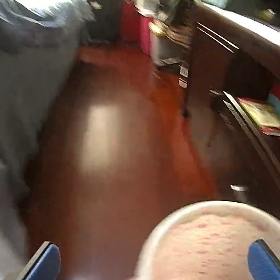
<question>Is the distance from the camera to the surface at column 8, row 5 smaller than the distance from the camera to the red floor at pixel column 115, row 150?
A) No
B) Yes</question>
<answer>B)</answer>
<question>Estimate the distance between the camera and the surface at column 223, row 42.
A) 116.1 centimetres
B) 73.6 centimetres
C) 182.9 centimetres
D) 46.7 centimetres</question>
<answer>B)</answer>
<question>Does the surface at column 165, row 263 lie farther from the camera than the surface at column 64, row 143?
A) No
B) Yes</question>
<answer>A)</answer>
<question>Compute the depth of the surface at column 272, row 276 in camera coordinates.
A) 3.5 centimetres
B) 5.0 centimetres
C) 7.2 centimetres
D) 2.5 centimetres</question>
<answer>C)</answer>
<question>How much distance separates the camera from the surface at column 54, row 153?
A) 73.0 centimetres
B) 102.5 centimetres
C) 51.9 centimetres
D) 37.0 centimetres</question>
<answer>B)</answer>
<question>Say the depth of the surface at column 245, row 42.
A) 121.4 centimetres
B) 59.1 centimetres</question>
<answer>B)</answer>
